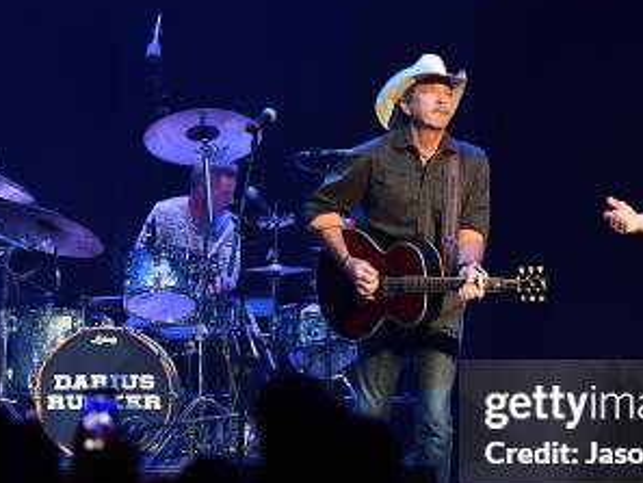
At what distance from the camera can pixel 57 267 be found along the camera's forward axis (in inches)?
1073

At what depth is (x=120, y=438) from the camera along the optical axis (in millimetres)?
9943

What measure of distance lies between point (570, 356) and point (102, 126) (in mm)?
4882

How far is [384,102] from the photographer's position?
769 inches

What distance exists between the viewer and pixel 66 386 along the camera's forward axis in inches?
960

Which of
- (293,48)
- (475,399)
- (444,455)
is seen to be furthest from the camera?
(293,48)

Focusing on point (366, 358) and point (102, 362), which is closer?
point (366, 358)

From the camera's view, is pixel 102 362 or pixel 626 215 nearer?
pixel 626 215

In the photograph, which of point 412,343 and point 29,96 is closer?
point 412,343

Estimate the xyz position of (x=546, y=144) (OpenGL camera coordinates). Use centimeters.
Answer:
(167, 72, -2573)

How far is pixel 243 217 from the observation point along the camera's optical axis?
2026 centimetres

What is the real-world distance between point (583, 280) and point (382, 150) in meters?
7.78

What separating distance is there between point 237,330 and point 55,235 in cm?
148

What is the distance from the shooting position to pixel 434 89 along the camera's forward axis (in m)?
18.3

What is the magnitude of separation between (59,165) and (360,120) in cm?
298

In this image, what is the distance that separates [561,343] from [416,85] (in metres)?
7.56

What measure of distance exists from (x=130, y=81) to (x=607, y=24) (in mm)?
4534

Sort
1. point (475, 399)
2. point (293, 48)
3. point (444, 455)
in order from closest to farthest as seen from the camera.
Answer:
point (444, 455)
point (475, 399)
point (293, 48)

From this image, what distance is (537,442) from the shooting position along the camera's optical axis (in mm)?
20154

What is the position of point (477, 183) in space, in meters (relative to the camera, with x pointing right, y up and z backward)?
(0.82, 0.31, -18.28)

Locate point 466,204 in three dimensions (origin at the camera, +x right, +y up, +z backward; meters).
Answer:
(0.77, 0.19, -18.26)

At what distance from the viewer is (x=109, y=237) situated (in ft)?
93.8

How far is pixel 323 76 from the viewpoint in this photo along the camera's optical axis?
89.6 ft
